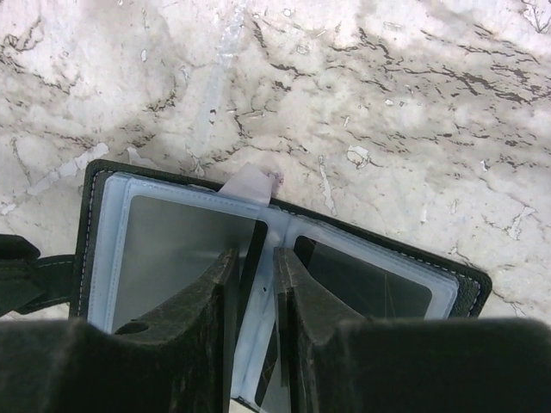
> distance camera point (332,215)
about 0.15 m
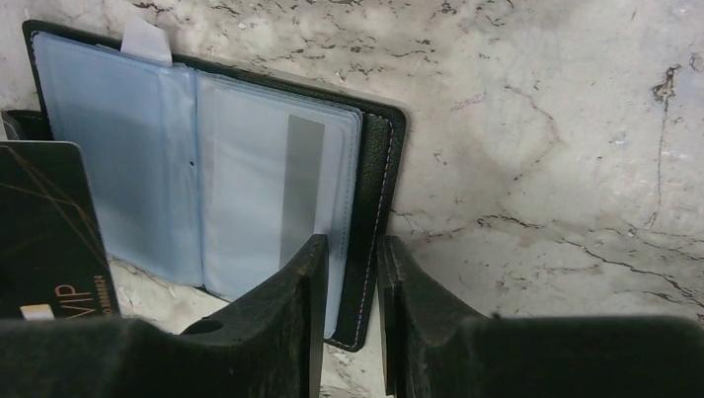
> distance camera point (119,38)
about 0.16 m
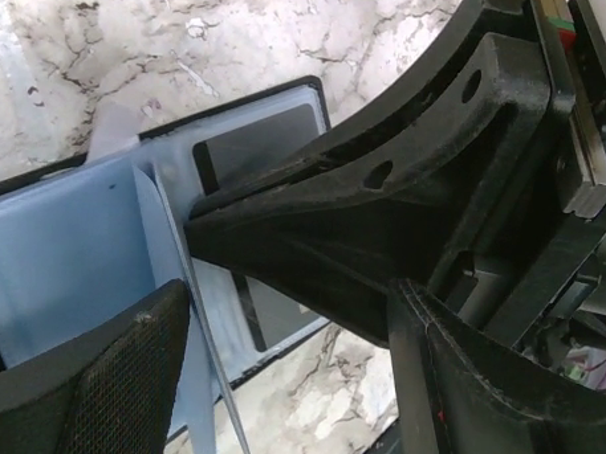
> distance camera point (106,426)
about 0.09 m
